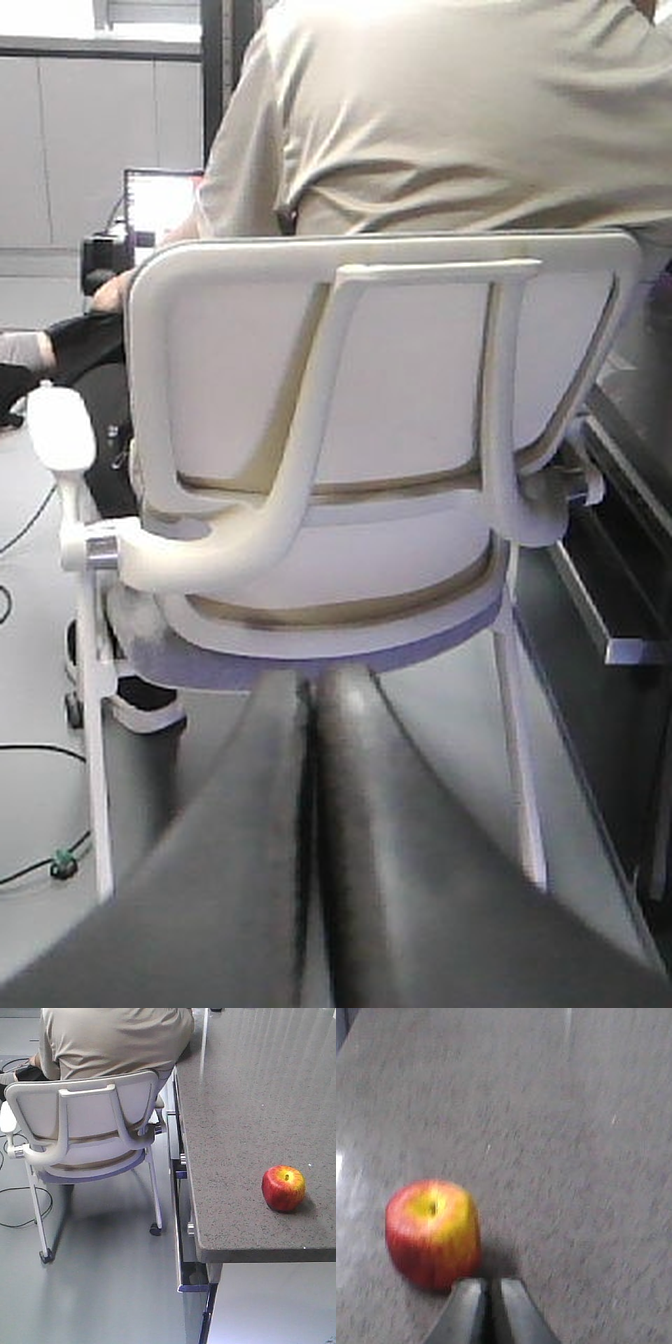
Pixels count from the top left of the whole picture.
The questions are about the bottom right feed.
lens-to-apple at pixel (432, 1234) distance (cm):
40.6
width across the apple at pixel (432, 1234) (cm):
6.5
